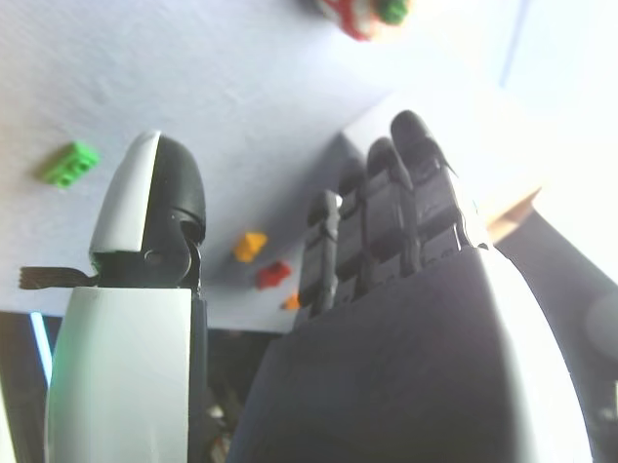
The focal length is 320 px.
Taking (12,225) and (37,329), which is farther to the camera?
(37,329)

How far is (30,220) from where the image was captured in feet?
0.80

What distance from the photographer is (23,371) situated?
486 millimetres

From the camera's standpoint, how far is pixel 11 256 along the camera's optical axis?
256mm

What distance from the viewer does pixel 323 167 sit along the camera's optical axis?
382mm

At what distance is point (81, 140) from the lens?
21.9 centimetres

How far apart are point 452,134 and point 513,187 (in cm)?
7.6

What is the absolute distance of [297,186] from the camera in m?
0.38

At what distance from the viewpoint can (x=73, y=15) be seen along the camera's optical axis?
0.559 ft

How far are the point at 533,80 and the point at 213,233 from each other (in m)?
0.46

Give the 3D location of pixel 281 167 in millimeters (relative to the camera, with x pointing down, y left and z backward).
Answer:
(-68, 28, -343)

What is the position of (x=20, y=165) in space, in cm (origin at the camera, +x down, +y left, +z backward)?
(-4.1, 18.0, -21.0)

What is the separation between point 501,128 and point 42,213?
382 millimetres

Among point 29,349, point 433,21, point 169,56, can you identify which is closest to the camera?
point 169,56

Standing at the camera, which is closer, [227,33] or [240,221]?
[227,33]

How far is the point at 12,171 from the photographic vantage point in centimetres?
21.0

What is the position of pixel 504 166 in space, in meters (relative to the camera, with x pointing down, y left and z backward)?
(-0.058, -0.171, -0.275)

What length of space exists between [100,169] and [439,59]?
334 millimetres

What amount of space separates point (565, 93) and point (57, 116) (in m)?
0.52

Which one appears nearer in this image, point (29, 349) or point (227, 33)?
point (227, 33)

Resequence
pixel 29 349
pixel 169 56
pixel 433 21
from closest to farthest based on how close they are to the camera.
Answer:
pixel 169 56 < pixel 433 21 < pixel 29 349

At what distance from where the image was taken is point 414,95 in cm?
33.4

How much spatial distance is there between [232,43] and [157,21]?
0.05 m
